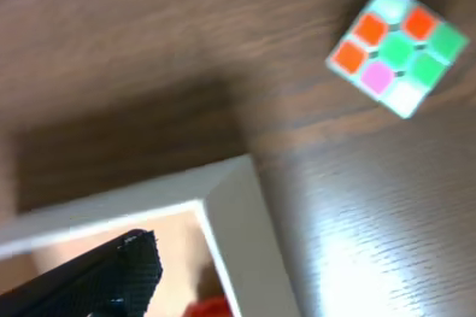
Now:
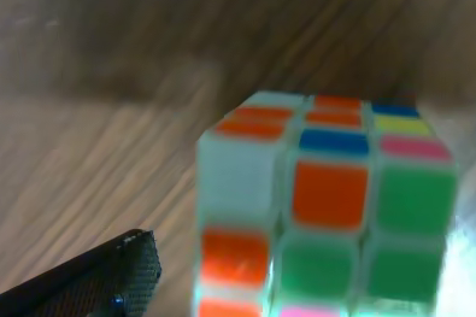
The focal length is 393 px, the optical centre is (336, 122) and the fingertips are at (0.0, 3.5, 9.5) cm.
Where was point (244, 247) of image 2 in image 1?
[376, 26]
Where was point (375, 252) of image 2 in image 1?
[421, 54]
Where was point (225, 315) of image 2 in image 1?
[353, 52]
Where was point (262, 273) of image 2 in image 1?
[376, 41]
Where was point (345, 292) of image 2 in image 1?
[401, 65]
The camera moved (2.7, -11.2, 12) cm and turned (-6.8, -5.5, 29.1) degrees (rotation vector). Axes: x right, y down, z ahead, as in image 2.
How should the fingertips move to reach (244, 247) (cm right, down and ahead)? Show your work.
Same point in image 1: (376, 26)
Lens distortion: small
Corrected for the turn = (376, 26) rotated by (6.8, 5.5, -29.1) degrees = (349, -42)
Disparity in y = -42 - 247 = -289 px
Pixels from centre = -42 - 122 = -164 px
Depth = (focal length × move down - pixels from centre × move ahead) / disparity = (393 × (-11.2) - (-164) × 12) / (-289) = (-4401.6 - (-1968)) / (-289) = -2433.6 / (-289) = 8.4 cm
Right of the camera = (x - centre x) × depth / focal length = (244 - 336) × 8.4 / 393 = -2.0 cm
Down from the camera = (y - centre y) × depth / focal length = (247 - 122) × 8.4 / 393 = 2.7 cm
Offset = (right, down, depth) - fingertips = (-2.0, 2.7, 8.4) - (0.0, 3.5, 9.5) = (-2.0, -0.8, -1.1) cm
If I closed now, would that point be between the fingertips? maybe
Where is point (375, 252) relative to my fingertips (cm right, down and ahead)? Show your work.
Same point in image 1: (421, 54)
Lens distortion: small
Corrected for the turn = (421, 54) rotated by (6.8, 5.5, -29.1) degrees = (405, -40)
Disparity in y = -40 - 252 = -292 px
Pixels from centre = -40 - 122 = -162 px
Depth = (focal length × move down - pixels from centre × move ahead) / disparity = (393 × (-11.2) - (-162) × 12) / (-292) = (-4401.6 - (-1944)) / (-292) = -2457.6 / (-292) = 8.4 cm
Right of the camera = (x - centre x) × depth / focal length = (375 - 336) × 8.4 / 393 = 0.8 cm
Down from the camera = (y - centre y) × depth / focal length = (252 - 122) × 8.4 / 393 = 2.8 cm
Offset = (right, down, depth) - fingertips = (0.8, 2.8, 8.4) - (0.0, 3.5, 9.5) = (0.8, -0.7, -1.1) cm
If I closed now, would that point be between the fingertips? maybe
